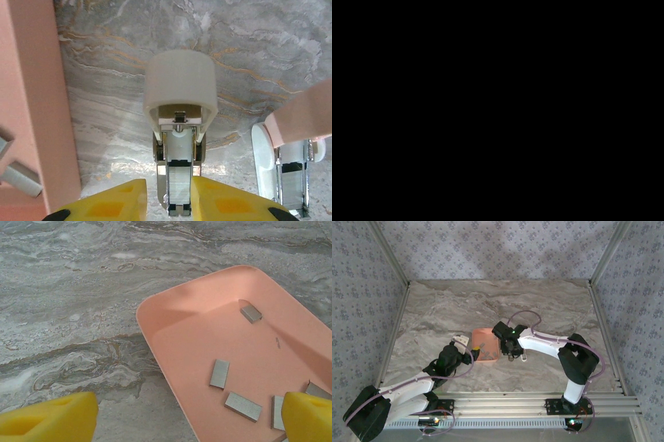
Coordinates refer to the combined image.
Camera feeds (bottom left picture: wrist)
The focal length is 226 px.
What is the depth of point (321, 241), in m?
0.330
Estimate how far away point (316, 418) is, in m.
0.069
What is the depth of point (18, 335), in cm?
22.7
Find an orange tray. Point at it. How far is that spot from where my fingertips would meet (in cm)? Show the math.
Where the fingertips would meet: at (189, 405), depth ≈ 9.3 cm
Orange tray: at (172, 303), depth ≈ 21.5 cm
Ahead = object depth − fingertip depth = 21.5 − 9.3 = 12.2 cm
Right of the fingertips ≈ -1.4 cm
Down from the fingertips ≈ -5.1 cm
Total distance = √(ahead² + right² + down²) = √(12.2² + (-1.4)² + (-5.1)²) = 13.3 cm
